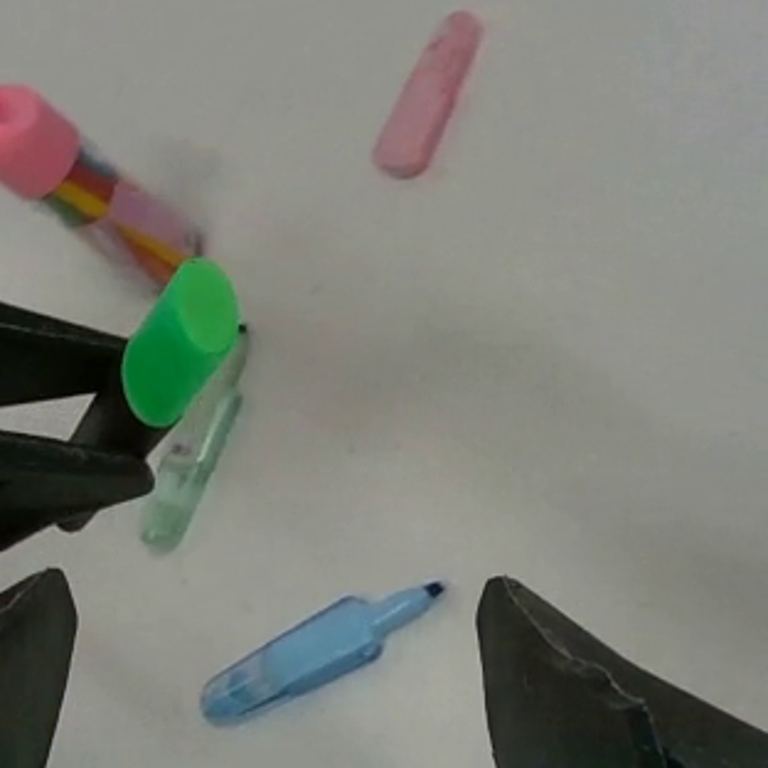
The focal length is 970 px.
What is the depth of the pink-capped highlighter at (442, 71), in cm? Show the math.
Physical size ≈ 8.7 cm
Edge pixels: (391, 175), (471, 14)
Apparent size = √((471 − 391)² + (175 − 14)²) = 180 px
Depth = focal length × physical size ÷ apparent size = 970 × 8.7 ÷ 180 = 46.9 cm
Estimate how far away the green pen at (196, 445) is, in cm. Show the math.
Physical size ≈ 11.4 cm
Edge pixels: (150, 547), (248, 332)
Apparent size = √((248 − 150)² + (547 − 332)²) = 236 px
Depth = focal length × physical size ÷ apparent size = 970 × 11.4 ÷ 236 = 46.9 cm
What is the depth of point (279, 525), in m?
0.428
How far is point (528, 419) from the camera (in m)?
0.381
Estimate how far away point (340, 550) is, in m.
0.407
